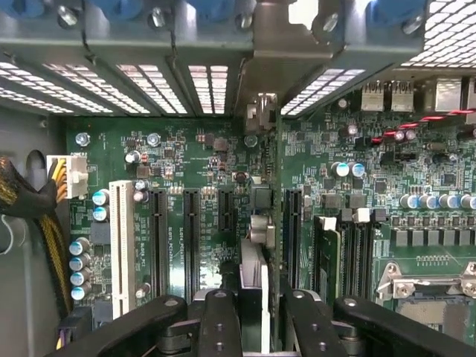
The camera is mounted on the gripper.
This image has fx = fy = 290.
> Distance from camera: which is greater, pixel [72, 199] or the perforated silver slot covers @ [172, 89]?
pixel [72, 199]
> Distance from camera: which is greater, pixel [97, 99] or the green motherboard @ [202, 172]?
green motherboard @ [202, 172]
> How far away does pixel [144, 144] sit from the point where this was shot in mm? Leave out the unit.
175
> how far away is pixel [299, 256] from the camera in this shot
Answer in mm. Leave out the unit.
179
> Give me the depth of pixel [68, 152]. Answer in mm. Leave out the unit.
173
